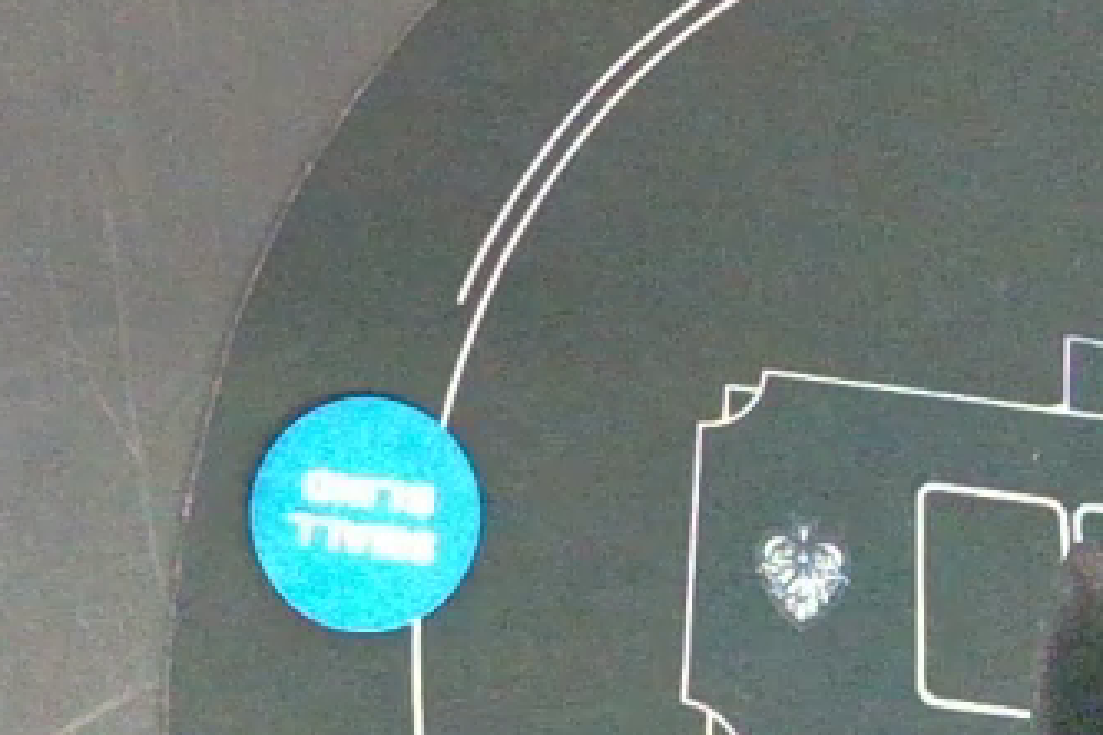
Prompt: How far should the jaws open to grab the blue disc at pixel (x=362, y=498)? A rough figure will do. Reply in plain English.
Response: The breadth of the blue disc at pixel (x=362, y=498) is about 0.05 meters.

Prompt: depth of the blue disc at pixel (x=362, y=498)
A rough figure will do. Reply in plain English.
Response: The z-distance from the camera to the blue disc at pixel (x=362, y=498) is 0.28 meters.

